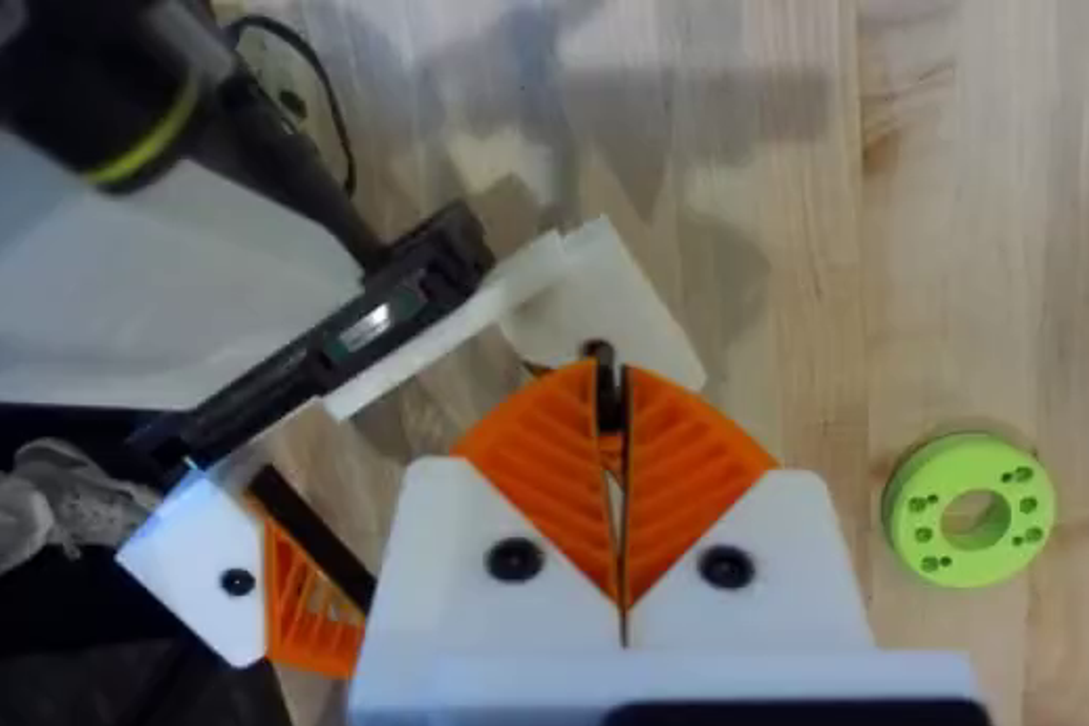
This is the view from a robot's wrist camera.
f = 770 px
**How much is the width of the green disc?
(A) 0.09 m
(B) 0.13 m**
(A)

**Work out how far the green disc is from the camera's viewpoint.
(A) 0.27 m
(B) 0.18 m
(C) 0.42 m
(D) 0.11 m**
(C)

